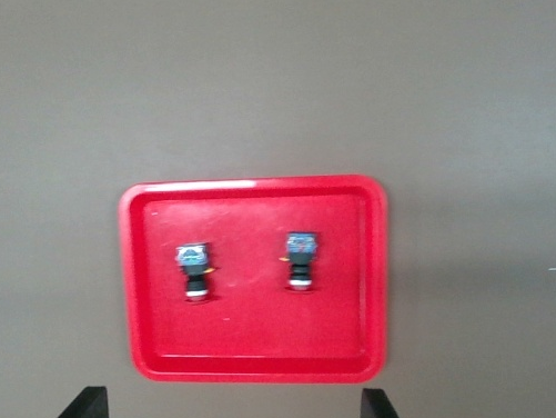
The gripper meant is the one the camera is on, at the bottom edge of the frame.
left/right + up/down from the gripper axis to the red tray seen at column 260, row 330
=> Go 0.7 centimeters right and 8.2 centimeters down.
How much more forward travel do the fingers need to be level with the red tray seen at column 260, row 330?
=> Estimated 41.7 centimeters.
